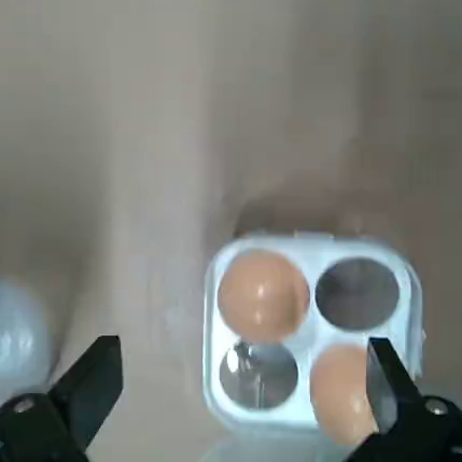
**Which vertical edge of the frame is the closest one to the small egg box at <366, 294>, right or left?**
right

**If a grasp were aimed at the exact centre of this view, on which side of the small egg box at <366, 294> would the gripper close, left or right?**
left

